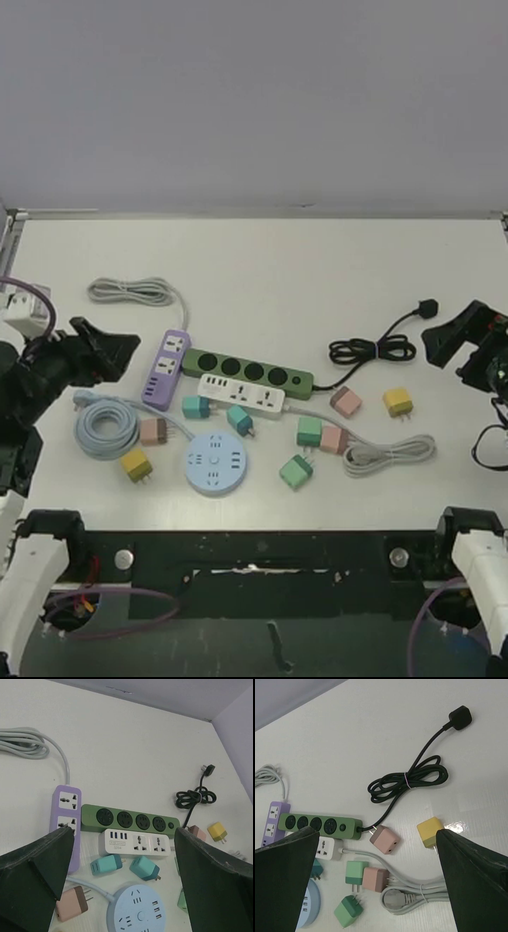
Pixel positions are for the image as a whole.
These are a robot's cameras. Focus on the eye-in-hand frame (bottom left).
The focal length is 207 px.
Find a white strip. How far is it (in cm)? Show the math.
Position in the image: (138, 844)
Edge pixels: (134, 855), (135, 831)
Apparent size = √((135 - 134)² + (855 - 831)²) = 24 px
Physical size ≈ 4.8 cm
Distance from the camera = focal length × physical size / apparent size = 207 × 4.8 / 24 = 41.4 cm
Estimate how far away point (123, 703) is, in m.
0.64
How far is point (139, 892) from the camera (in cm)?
38.0
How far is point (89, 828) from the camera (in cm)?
39.3
